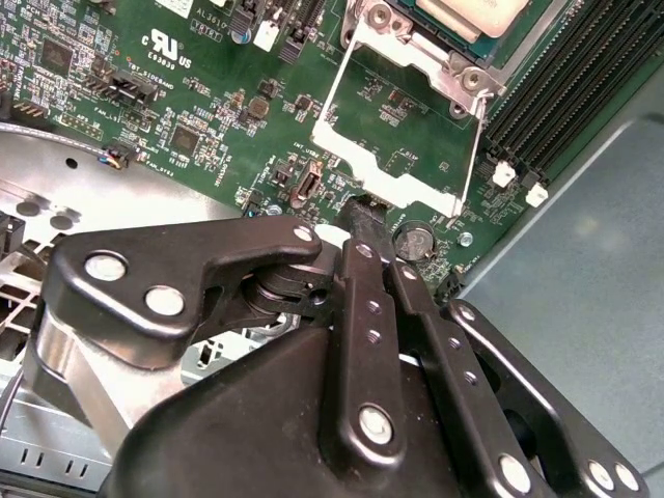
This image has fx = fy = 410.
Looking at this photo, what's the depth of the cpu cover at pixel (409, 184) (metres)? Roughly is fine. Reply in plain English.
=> That's 0.14 m.
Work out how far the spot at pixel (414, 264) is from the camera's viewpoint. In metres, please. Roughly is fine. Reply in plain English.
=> It's roughly 0.22 m from the lens.
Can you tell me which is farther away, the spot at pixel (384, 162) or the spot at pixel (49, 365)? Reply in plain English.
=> Looks like the spot at pixel (384, 162).
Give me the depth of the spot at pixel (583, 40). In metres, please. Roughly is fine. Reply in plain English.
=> 0.16 m, roughly.
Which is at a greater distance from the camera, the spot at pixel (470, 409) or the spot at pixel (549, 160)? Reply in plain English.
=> That's the spot at pixel (549, 160).
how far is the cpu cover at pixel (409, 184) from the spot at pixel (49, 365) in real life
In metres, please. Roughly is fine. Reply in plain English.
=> roughly 0.11 m
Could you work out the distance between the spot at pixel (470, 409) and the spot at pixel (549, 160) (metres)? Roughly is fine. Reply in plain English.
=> The distance is about 0.15 m.
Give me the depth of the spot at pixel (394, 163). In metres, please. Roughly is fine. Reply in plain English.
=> Roughly 0.20 m.
